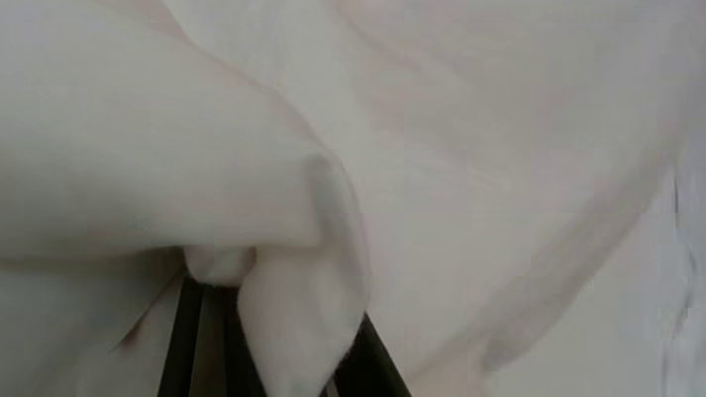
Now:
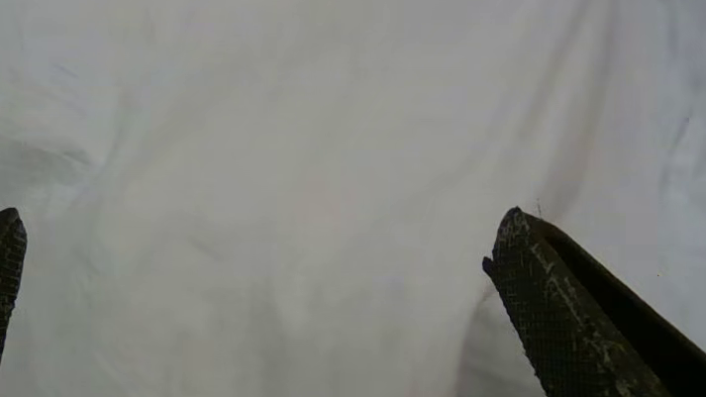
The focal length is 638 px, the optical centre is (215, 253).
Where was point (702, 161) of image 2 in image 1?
[704, 358]
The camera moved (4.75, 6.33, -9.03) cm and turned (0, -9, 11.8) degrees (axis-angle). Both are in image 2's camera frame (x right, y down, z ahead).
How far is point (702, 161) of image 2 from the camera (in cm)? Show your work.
In image 1: (704, 358)
Lens distortion: too large to triangulate
Estimated depth ≈ 46.5 cm
